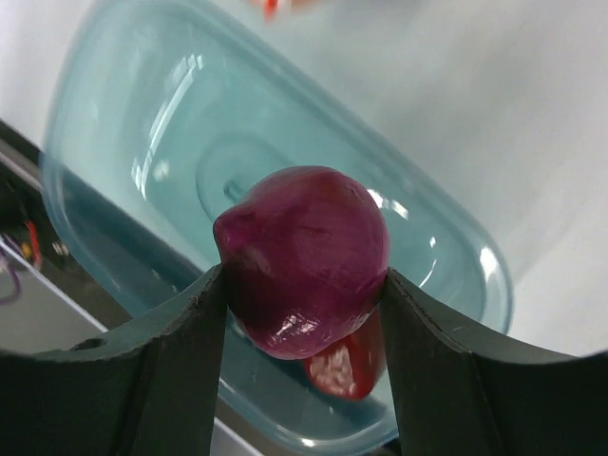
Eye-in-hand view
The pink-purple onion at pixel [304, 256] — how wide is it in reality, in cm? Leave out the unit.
6.7
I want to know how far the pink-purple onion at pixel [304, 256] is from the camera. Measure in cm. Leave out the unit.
13.0
